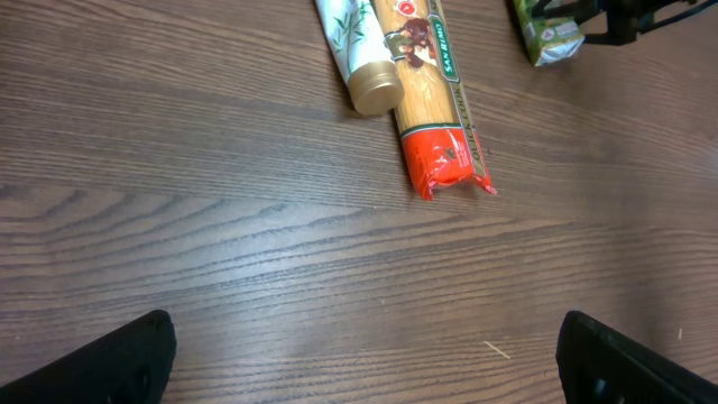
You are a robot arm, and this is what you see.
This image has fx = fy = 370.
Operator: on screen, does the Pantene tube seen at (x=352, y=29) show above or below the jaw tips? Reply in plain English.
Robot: In the photo, the Pantene tube seen at (x=352, y=29) is above the jaw tips.
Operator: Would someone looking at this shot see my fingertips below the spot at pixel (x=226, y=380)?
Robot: No.
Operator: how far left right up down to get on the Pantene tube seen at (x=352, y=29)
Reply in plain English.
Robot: For the TCP to aim directly at the Pantene tube seen at (x=352, y=29), the required in-plane correction is 7mm left and 68mm up.
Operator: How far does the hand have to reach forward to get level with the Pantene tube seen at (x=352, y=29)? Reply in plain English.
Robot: In the pointing direction, the distance still to close between the jaws and the Pantene tube seen at (x=352, y=29) is 298mm.
